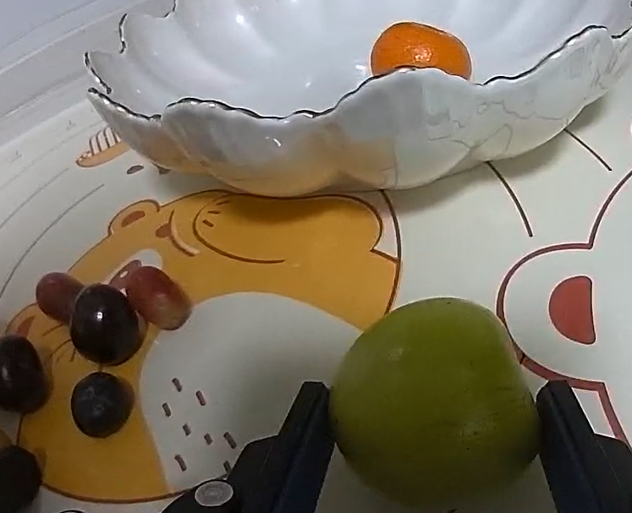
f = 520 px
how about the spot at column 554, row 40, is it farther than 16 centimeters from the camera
yes

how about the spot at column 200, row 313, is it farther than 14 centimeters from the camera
yes

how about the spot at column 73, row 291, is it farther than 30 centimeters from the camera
no

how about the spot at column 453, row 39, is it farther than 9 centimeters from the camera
yes

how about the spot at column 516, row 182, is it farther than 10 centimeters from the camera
yes

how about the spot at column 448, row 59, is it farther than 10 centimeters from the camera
yes

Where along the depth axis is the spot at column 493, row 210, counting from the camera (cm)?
19.4 centimeters, roughly.

